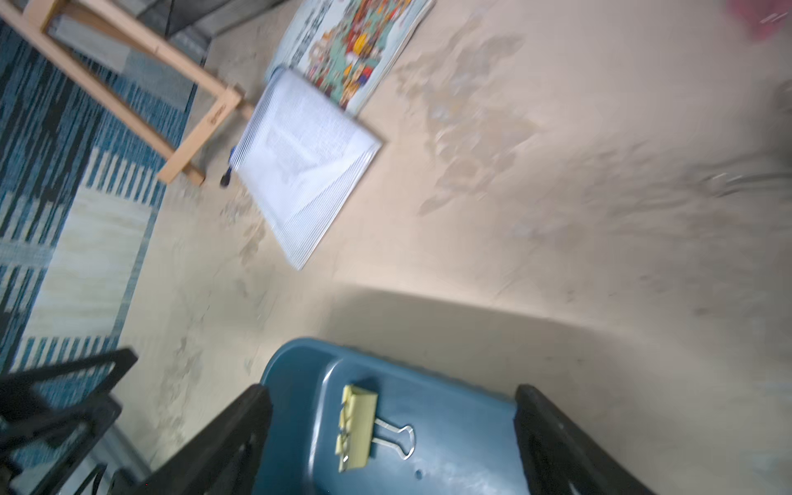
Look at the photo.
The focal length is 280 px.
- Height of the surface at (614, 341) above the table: 0 millimetres
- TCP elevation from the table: 142 millimetres
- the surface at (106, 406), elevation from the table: 154 millimetres
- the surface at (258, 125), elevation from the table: 17 millimetres
